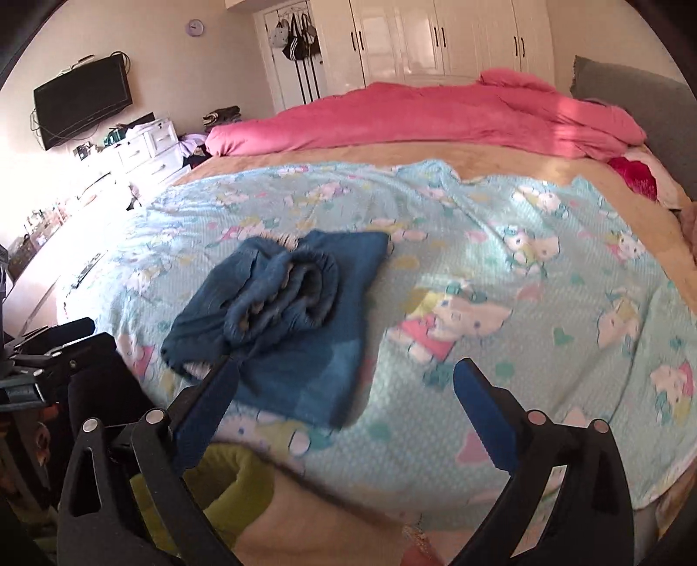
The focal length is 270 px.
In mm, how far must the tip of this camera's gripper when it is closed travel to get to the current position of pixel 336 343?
90

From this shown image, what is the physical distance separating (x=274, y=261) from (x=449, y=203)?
310 mm

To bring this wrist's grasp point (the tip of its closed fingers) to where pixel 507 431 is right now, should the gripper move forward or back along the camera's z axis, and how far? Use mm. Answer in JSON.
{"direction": "back", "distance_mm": 69}

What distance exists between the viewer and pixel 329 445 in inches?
7.16

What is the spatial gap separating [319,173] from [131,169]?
1462 mm

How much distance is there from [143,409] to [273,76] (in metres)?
3.830

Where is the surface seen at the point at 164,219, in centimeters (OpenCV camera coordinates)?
(-47.7, -17.7, 56.9)

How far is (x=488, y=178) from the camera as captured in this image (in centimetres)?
43.8

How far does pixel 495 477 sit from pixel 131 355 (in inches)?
16.43

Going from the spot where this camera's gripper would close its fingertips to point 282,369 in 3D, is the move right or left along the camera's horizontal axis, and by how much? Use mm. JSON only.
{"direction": "left", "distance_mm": 54}

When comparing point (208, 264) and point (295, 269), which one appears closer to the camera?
point (295, 269)

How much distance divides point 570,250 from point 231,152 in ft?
3.697

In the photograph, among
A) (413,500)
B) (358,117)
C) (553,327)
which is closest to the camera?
(413,500)

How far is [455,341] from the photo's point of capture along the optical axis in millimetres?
212

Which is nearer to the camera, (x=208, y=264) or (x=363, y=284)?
(x=363, y=284)

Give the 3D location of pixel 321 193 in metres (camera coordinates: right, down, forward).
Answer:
(-0.047, -0.178, 0.489)

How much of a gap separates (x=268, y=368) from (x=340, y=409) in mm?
74

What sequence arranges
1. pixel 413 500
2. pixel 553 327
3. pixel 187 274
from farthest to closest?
pixel 187 274 → pixel 553 327 → pixel 413 500

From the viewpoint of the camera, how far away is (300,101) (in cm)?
285.9

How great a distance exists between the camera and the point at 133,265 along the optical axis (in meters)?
0.427

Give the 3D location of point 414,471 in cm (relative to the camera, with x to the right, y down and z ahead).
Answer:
(5.0, 13.5, 15.6)

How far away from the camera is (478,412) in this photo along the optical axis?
0.079 metres

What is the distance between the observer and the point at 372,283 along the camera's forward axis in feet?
0.908

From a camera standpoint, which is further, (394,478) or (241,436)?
(241,436)

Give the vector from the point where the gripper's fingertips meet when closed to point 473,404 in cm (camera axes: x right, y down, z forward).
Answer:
(4.6, 0.7, -4.5)

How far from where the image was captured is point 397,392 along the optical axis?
192mm

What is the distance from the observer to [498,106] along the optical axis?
0.739m
